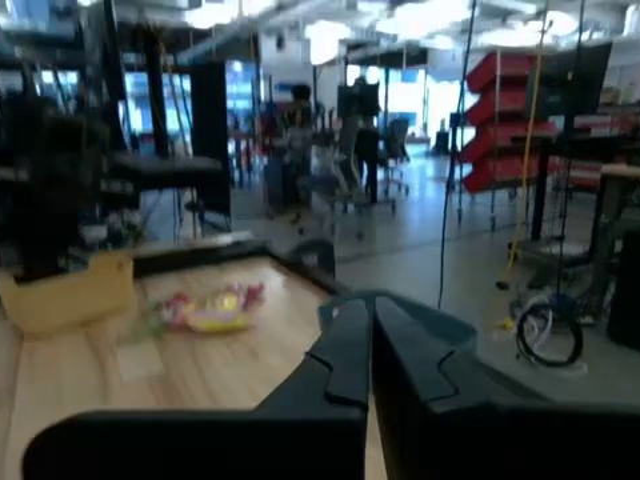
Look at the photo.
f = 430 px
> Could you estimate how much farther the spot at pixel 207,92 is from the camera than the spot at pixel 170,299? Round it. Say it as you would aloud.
Five feet
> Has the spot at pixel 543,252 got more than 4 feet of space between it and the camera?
Yes
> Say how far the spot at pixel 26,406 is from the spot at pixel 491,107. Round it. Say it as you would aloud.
Thirteen feet
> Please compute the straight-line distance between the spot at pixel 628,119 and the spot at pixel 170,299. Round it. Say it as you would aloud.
Twelve feet
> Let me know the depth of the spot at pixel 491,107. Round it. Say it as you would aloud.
Twelve feet
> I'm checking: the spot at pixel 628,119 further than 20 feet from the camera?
No
